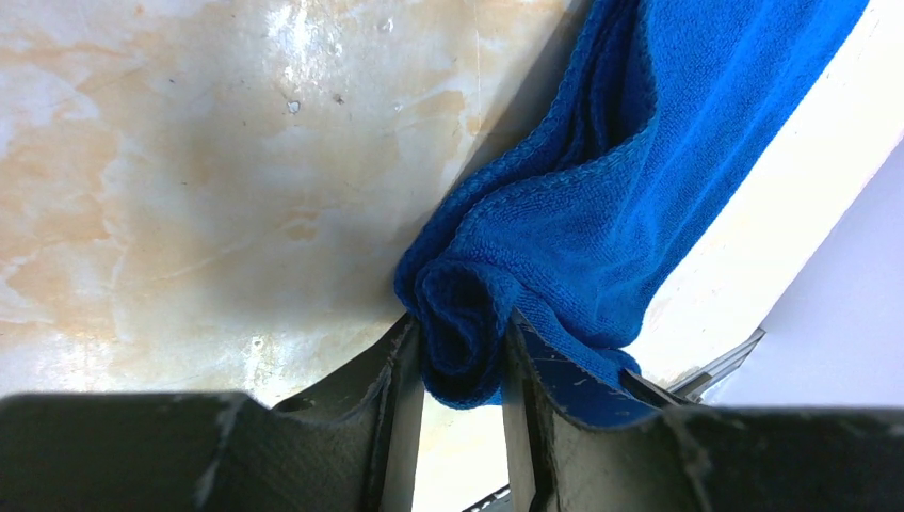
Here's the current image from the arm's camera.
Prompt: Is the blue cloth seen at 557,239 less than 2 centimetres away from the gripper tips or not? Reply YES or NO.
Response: NO

